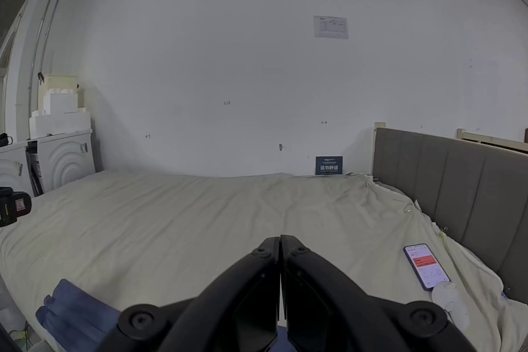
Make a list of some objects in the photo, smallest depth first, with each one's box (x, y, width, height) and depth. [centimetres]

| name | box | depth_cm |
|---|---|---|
| smartphone | [404, 244, 47, 47] | 33.8 |
| dark blue sign | [315, 156, 28, 19] | 125.7 |

